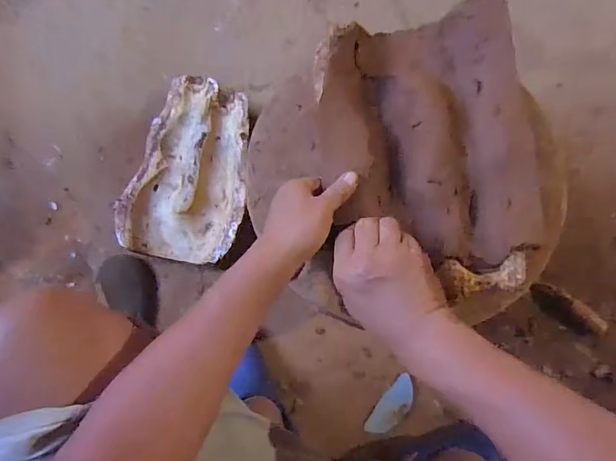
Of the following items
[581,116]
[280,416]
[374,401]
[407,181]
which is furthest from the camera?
[581,116]

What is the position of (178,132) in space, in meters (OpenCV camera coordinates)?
(-0.252, -0.187, 0.815)

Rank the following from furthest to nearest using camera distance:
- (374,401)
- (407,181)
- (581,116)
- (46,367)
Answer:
(581,116)
(374,401)
(407,181)
(46,367)

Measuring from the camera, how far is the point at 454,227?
495mm

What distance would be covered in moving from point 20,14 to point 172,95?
0.426m

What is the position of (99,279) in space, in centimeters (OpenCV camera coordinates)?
(-38.4, 9.2, 75.7)

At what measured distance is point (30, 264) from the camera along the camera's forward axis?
32.00 inches

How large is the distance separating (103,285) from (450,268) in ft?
1.965

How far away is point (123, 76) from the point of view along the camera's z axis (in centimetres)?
88.2

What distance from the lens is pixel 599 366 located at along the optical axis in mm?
748

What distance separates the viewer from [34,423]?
325mm

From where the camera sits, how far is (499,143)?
1.659 feet

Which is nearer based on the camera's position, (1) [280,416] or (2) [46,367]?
(2) [46,367]

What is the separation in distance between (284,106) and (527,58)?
2.058ft

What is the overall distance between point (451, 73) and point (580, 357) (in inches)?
21.92

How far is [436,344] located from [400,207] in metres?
0.190

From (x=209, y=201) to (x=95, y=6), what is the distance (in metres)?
0.515

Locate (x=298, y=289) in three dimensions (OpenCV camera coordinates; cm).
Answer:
(-1.4, 7.6, 53.1)

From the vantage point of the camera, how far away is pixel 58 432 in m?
0.326

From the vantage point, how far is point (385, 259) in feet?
1.269

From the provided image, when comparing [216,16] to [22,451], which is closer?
[22,451]

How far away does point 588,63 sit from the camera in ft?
3.049

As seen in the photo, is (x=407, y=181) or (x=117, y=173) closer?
(x=407, y=181)
